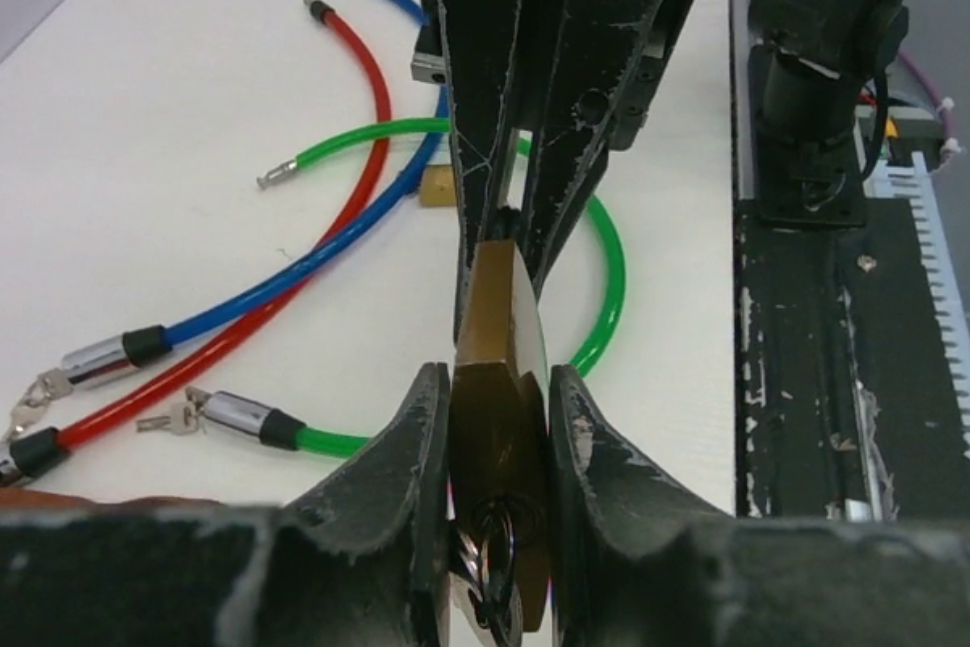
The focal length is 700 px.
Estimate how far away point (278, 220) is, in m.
0.514
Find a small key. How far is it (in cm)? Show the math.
Pixel: (178, 420)
Edges: (137, 419), (199, 419)
Apparent size = 199 - 137 = 62 px
Actual size ≈ 3.7 cm
Distance from the camera = focal length * actual size / apparent size = 700 * 3.7 / 62 = 41.8 cm
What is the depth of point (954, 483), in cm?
35.1
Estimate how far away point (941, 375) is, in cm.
38.8
